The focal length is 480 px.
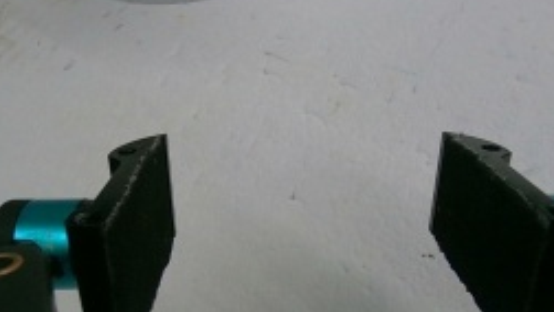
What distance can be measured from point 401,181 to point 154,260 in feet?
0.31

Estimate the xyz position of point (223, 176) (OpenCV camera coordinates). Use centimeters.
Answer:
(-2.0, 0.8, 17.7)

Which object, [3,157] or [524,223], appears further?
[3,157]

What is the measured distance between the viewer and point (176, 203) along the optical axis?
0.570 ft

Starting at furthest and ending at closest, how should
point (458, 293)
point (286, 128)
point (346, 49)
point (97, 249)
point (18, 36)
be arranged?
point (18, 36) > point (346, 49) > point (286, 128) > point (458, 293) > point (97, 249)

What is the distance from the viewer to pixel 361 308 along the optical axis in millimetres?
139

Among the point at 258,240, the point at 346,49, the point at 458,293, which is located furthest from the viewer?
the point at 346,49

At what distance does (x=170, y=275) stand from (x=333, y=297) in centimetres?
5.4

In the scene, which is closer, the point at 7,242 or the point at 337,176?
the point at 7,242

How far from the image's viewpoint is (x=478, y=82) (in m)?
0.18

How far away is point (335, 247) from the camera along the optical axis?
15.2 cm

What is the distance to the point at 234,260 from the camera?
0.16 m

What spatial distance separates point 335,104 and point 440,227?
8.9 centimetres

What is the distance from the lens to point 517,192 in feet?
0.26

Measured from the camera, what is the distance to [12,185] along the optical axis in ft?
0.63

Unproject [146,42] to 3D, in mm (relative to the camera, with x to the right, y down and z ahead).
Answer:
(-63, -54, 233)

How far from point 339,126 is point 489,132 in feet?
0.17

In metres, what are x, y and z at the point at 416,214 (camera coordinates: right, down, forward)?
(0.045, 0.019, 0.155)

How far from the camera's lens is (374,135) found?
0.578 ft

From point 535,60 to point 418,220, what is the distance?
0.08 metres

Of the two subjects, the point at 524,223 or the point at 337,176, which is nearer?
the point at 524,223

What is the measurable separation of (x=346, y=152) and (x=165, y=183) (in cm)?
8.0

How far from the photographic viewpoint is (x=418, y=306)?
13.7 centimetres
